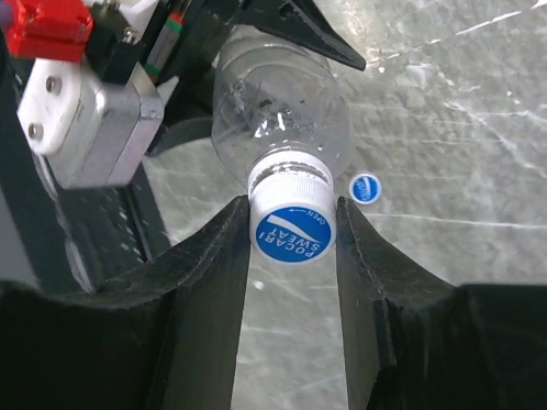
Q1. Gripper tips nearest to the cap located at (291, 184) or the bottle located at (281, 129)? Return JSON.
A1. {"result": "cap"}

